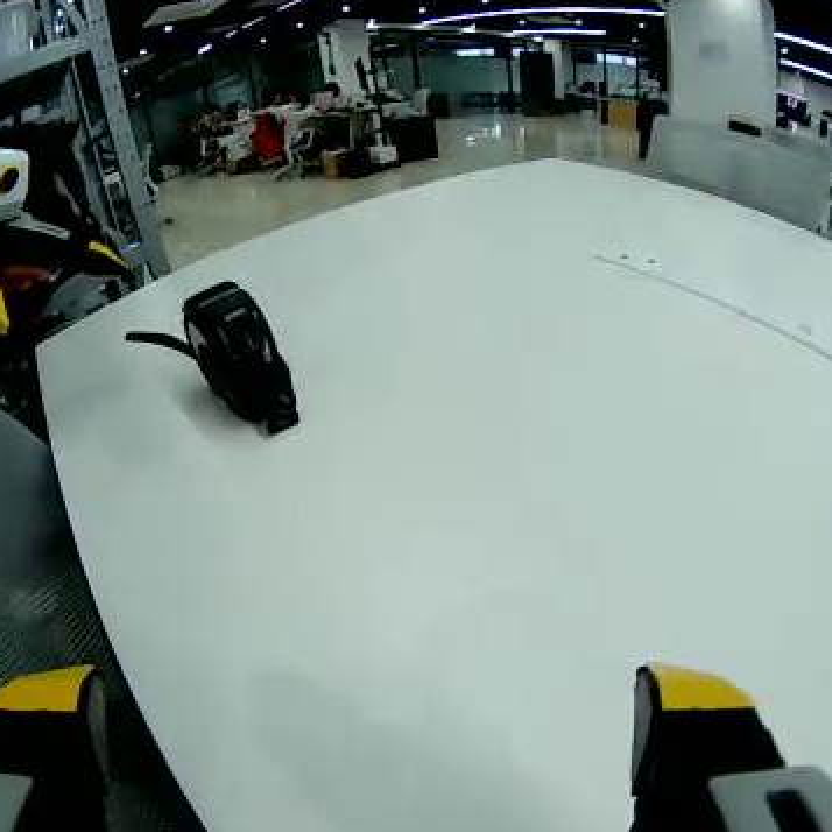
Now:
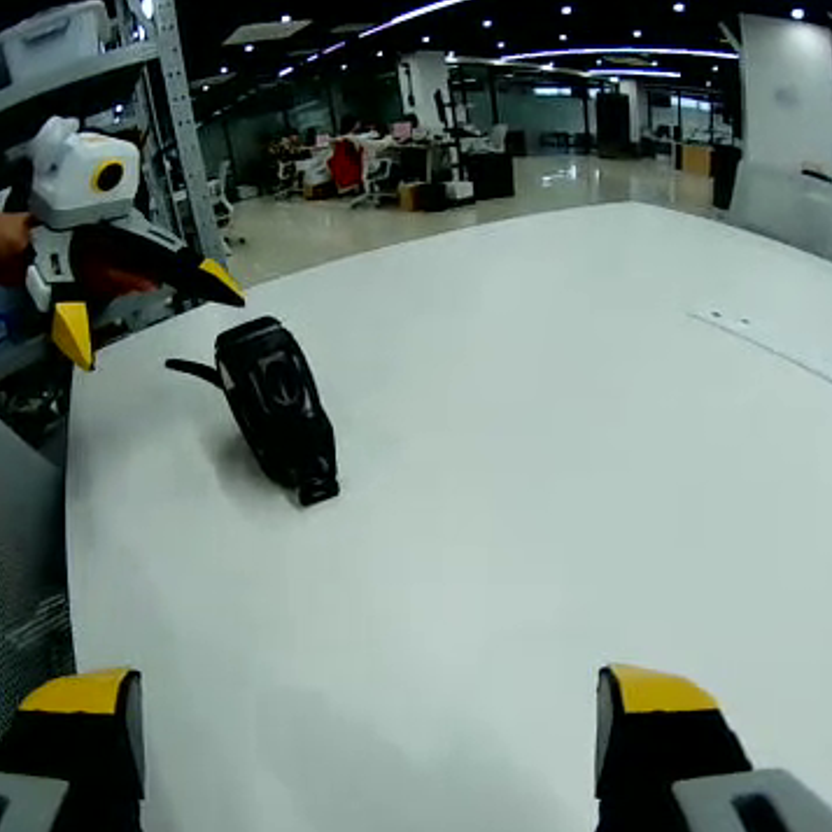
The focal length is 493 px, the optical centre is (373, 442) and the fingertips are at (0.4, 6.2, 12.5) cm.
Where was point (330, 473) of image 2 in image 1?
[291, 405]
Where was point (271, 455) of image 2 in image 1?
[239, 395]
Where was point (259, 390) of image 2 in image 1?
[227, 341]
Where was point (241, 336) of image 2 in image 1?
[205, 299]
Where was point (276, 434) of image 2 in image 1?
[242, 378]
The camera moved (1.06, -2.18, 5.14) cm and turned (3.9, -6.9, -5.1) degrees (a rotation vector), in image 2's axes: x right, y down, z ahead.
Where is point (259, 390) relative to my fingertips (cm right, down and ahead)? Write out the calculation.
In image 1: (227, 341)
Lens distortion: too large to triangulate
Depth by eye ≈ 26.7 cm
Right of the camera ≈ -6.3 cm
Down from the camera ≈ -2.9 cm
Offset = (right, down, depth) - fingertips = (-6.3, -2.9, 26.7) - (0.4, 6.2, 12.5) = (-6.7, -9.1, 14.2) cm
Between the fingers? no
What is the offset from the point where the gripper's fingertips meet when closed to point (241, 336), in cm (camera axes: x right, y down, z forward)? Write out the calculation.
In image 1: (205, 299)
Lens distortion: too large to triangulate
Depth by eye ≈ 27.6 cm
Right of the camera ≈ -7.7 cm
Down from the camera ≈ -6.2 cm
Offset = (right, down, depth) - fingertips = (-7.7, -6.2, 27.6) - (0.4, 6.2, 12.5) = (-8.1, -12.4, 15.1) cm
Between the fingers? no
